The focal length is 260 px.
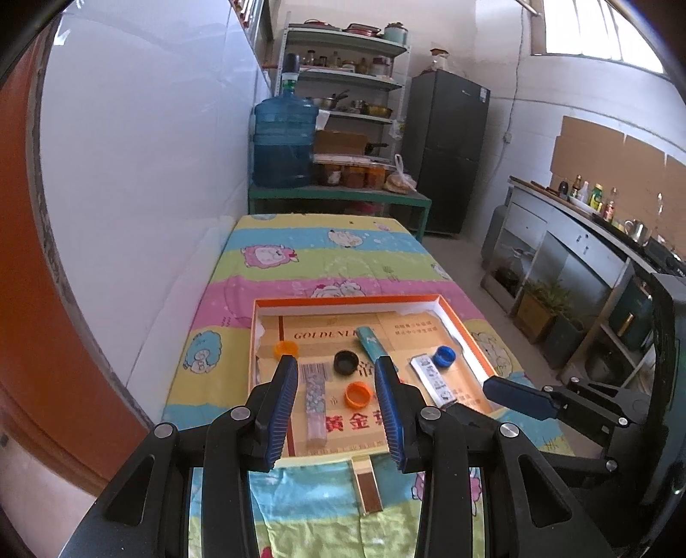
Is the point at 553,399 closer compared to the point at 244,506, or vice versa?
the point at 244,506

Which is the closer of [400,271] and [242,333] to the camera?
[242,333]

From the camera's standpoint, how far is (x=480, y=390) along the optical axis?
0.309 meters

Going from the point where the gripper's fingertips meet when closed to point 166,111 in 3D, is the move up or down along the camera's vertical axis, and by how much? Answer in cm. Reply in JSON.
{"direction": "up", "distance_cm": 25.0}

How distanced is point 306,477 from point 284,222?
64.5 centimetres

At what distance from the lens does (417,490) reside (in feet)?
0.657

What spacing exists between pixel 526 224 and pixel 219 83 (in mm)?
1530

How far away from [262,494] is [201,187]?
1.501 feet

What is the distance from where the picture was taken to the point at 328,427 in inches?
10.04

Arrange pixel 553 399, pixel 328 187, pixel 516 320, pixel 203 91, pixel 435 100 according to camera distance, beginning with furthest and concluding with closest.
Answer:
pixel 435 100, pixel 516 320, pixel 328 187, pixel 203 91, pixel 553 399

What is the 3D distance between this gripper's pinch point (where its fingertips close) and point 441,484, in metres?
0.087

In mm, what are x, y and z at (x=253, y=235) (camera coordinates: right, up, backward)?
(-213, 147, -630)

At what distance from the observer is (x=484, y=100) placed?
151.4 cm

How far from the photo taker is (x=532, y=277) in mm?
1193

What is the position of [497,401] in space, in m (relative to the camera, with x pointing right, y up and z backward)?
(0.113, -0.076, -0.153)

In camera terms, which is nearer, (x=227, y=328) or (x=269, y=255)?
(x=227, y=328)

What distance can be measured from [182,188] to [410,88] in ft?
7.793

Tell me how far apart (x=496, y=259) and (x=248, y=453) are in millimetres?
1792

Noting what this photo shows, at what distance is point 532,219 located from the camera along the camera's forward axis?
3.684ft

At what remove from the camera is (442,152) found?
6.008 ft

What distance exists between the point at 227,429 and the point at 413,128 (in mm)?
2393

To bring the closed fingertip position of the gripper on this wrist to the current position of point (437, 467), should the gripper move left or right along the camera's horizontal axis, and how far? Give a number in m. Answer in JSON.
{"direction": "right", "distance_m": 0.025}

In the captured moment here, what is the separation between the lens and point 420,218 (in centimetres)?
120.9

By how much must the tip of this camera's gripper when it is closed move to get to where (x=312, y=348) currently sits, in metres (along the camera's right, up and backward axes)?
(-0.034, -0.037, -0.213)

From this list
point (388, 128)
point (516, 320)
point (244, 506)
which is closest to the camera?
point (244, 506)

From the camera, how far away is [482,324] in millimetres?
432

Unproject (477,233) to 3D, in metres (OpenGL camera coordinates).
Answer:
(1.316, 0.569, -2.213)
